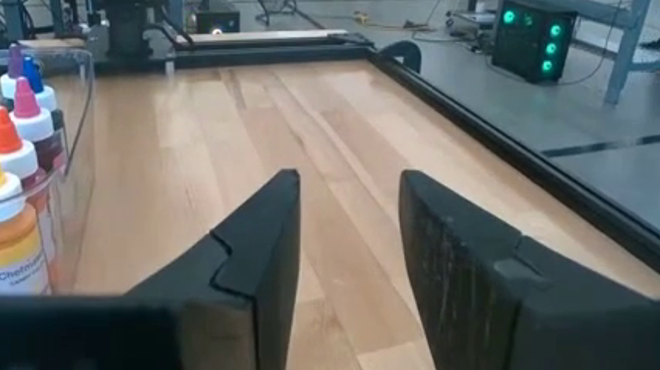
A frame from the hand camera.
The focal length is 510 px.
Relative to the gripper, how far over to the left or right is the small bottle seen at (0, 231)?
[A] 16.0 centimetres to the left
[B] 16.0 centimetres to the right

A

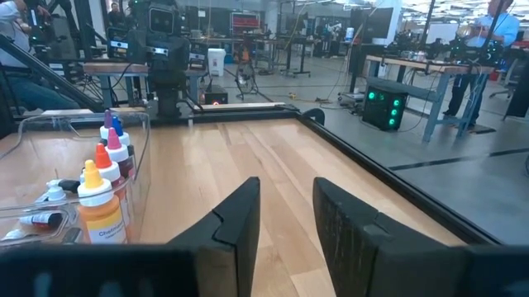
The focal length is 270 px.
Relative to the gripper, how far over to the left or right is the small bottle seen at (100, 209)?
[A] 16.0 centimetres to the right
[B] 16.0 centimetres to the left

B

